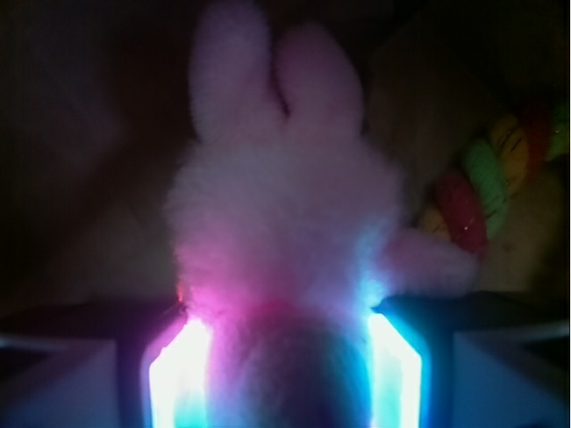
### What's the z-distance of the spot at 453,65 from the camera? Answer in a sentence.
In camera coordinates, the spot at 453,65 has a depth of 7.3 cm.

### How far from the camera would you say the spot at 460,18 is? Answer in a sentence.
From the lens, the spot at 460,18 is about 7.0 cm away.

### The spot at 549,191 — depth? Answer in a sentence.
The spot at 549,191 appears at a camera distance of 7.5 cm.

